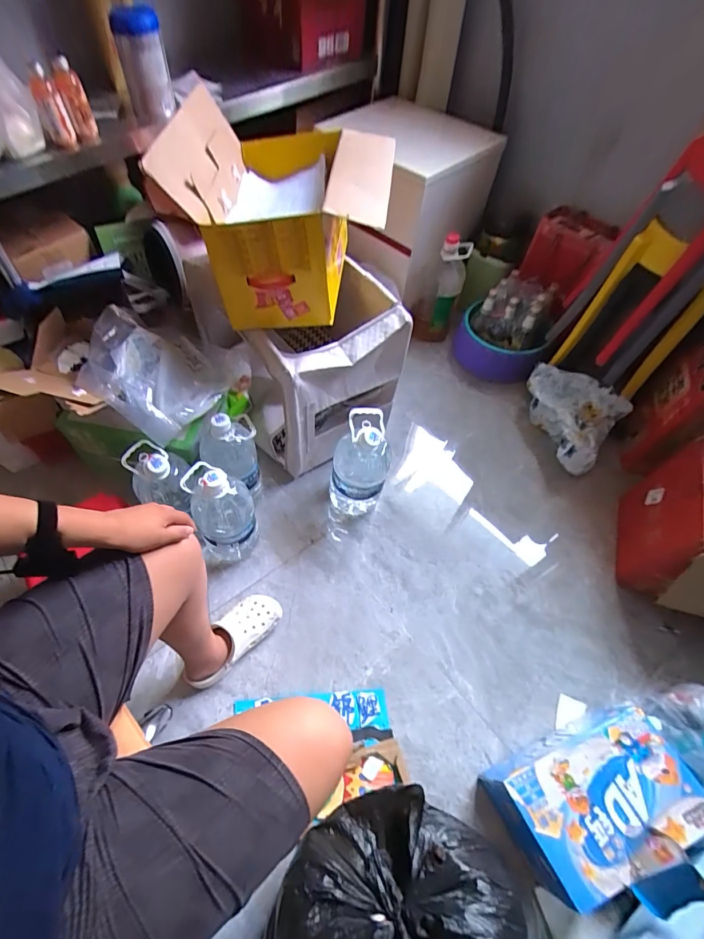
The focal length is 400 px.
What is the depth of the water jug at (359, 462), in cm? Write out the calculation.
Edges: (369, 407), (353, 518)
Actual size ≈ 31.5 cm
Apparent size = √((369 - 353)² + (518 - 407)²) = 112 px
Depth = focal length × actual size / apparent size = 400 × 31.5 / 112 = 112.5 cm
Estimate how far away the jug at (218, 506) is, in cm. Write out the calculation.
Edges: (202, 461), (236, 561)
Actual size ≈ 27.8 cm
Apparent size = √((236 - 202)² + (561 - 461)²) = 106 px
Depth = focal length × actual size / apparent size = 400 × 27.8 / 106 = 104.9 cm
